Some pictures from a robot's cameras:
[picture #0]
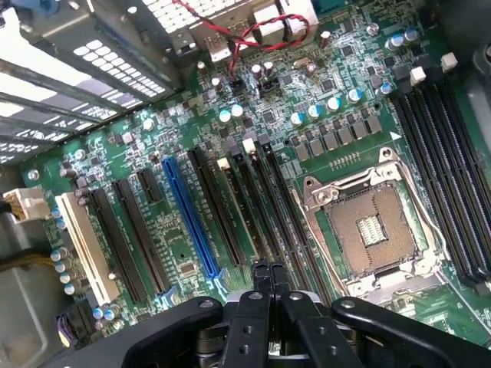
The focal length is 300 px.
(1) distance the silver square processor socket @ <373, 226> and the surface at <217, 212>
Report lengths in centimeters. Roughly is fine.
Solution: 11 cm
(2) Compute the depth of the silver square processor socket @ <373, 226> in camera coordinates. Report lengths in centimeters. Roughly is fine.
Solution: 21 cm
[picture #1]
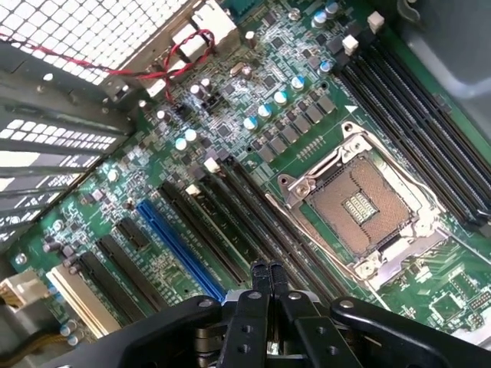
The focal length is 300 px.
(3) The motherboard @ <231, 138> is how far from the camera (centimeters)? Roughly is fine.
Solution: 21 cm
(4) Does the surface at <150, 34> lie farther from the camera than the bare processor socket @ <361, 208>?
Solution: nope
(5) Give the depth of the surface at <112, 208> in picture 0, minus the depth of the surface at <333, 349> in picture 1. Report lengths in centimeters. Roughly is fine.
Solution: 15 cm
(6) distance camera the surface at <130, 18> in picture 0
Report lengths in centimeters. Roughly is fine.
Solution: 15 cm
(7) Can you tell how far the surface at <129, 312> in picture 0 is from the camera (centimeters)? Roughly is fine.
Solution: 23 cm
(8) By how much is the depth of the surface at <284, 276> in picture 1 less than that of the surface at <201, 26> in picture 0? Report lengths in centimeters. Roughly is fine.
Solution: 4 cm
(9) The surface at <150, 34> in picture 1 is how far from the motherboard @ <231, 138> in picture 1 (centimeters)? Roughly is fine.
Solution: 8 cm
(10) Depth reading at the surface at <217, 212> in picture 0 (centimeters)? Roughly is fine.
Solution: 21 cm
